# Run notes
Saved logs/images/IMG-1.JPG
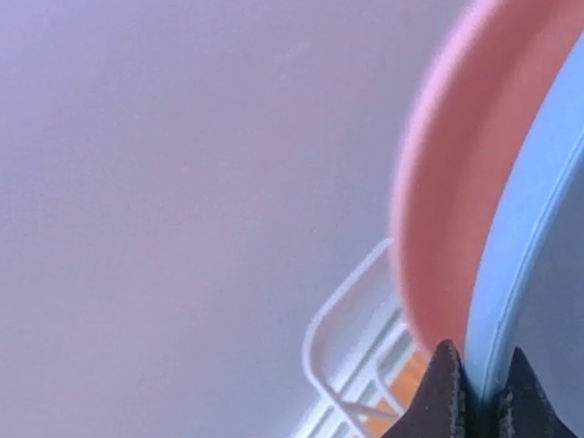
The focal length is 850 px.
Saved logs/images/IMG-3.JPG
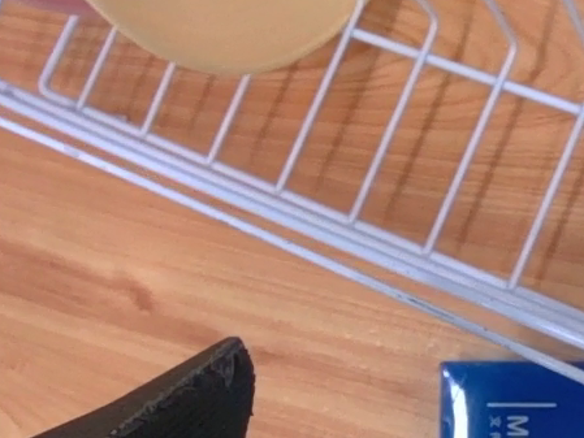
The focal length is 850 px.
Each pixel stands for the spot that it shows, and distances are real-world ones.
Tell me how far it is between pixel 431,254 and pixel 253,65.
They're about 8.8 centimetres apart.

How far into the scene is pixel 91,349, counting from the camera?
About 34.9 centimetres.

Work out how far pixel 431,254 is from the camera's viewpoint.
Its depth is about 29.9 centimetres.

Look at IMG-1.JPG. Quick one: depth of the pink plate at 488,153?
The camera is 24.3 centimetres from the pink plate at 488,153.

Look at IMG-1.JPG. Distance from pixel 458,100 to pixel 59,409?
It comes to 28.2 centimetres.

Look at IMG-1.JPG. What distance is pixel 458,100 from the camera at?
23.0 centimetres from the camera.

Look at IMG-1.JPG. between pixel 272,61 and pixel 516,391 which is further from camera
Pixel 272,61 is the more distant one.

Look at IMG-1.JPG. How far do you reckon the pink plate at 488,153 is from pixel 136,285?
approx 22.9 centimetres

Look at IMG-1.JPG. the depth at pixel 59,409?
It's 43.2 centimetres away.

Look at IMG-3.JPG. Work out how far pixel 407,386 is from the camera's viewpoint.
That's 29.3 centimetres.

